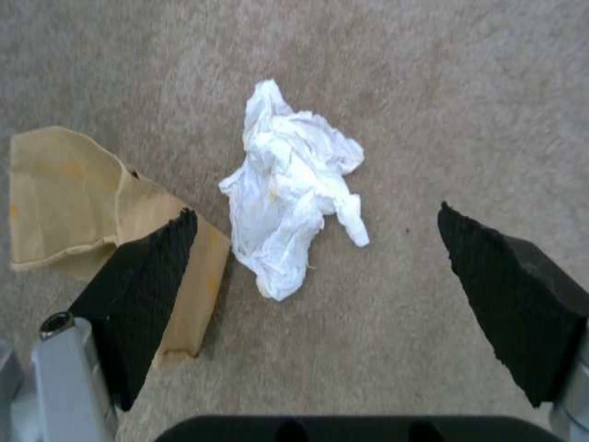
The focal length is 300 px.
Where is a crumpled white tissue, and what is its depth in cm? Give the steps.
Position in the image: (295, 188)
Edges: (230, 218), (351, 138)
Apparent size = √((351 − 230)² + (218 − 138)²) = 145 px
Physical size ≈ 10.0 cm
Depth = focal length × physical size ÷ apparent size = 300 × 10.0 ÷ 145 = 20.7 cm
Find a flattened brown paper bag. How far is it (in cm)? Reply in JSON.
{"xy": [67, 189], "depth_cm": 20.7}
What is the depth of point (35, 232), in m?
0.210
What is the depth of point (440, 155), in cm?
18.6
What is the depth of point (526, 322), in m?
0.079
